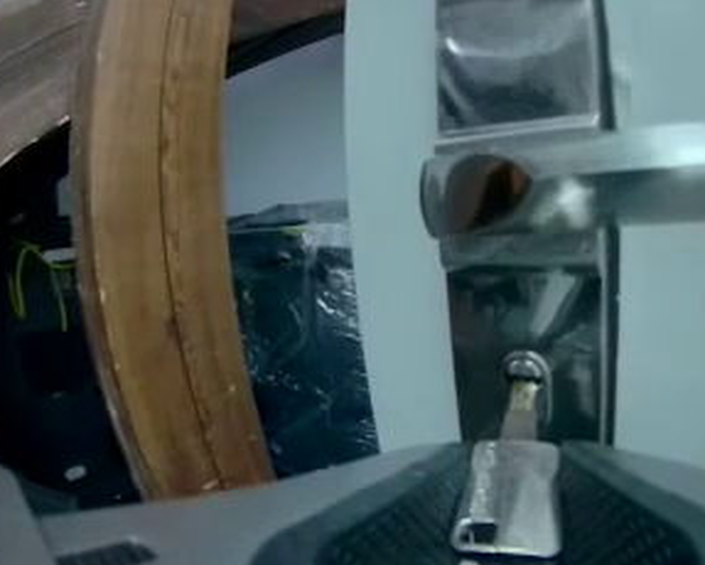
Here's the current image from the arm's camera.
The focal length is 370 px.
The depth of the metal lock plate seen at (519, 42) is 10.9 cm.
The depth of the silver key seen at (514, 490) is 9.1 cm.
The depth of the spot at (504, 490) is 9.2 cm.
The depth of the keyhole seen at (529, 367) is 12.7 cm.
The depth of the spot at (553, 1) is 9.7 cm.
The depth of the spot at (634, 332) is 10.3 cm.
